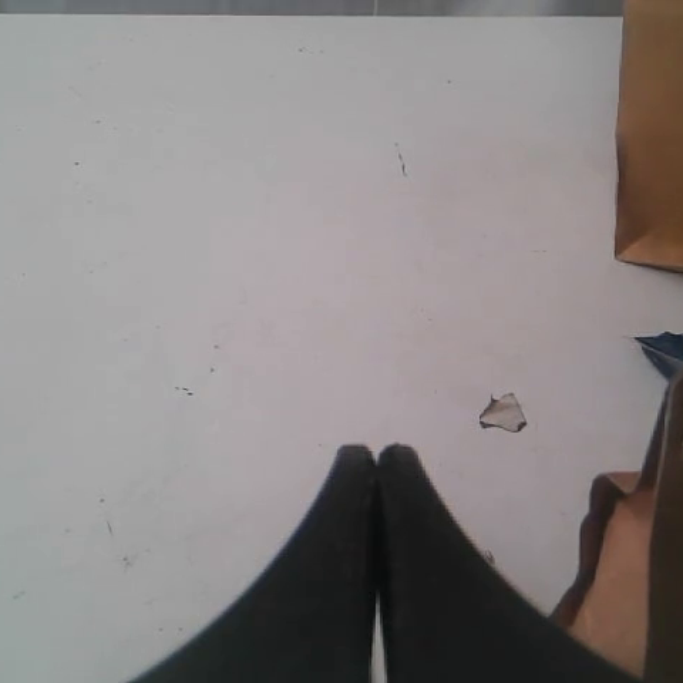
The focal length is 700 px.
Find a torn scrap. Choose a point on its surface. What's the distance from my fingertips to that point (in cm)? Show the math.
Where the fingertips would meet: at (376, 496), depth ~ 12.0 cm
Torn scrap: at (503, 413), depth ~ 31.9 cm
Forward = object depth - fingertip depth = 31.9 - 12.0 = 19.9 cm
Right of the fingertips ~ 6.1 cm
Down from the fingertips ~ 1.5 cm
Distance = sqrt(forward**2 + right**2 + down**2) = sqrt(19.9**2 + 6.1**2 + 1.5**2) = 20.9 cm
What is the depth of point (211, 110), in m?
0.52
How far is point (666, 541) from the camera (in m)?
0.14
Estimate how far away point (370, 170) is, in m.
0.47
